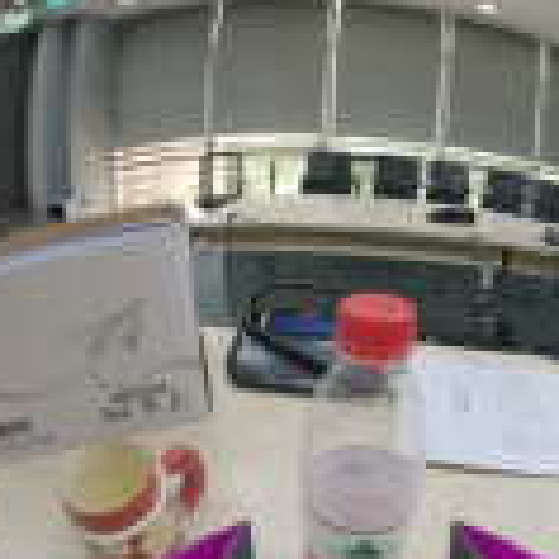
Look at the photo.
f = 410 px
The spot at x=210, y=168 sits 4.58 metres from the camera.
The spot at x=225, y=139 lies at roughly 4.76 metres from the camera.
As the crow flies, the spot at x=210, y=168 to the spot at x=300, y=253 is 3.16 metres.
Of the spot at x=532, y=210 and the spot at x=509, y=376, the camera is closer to the spot at x=509, y=376.
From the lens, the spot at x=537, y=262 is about 1.42 metres away.
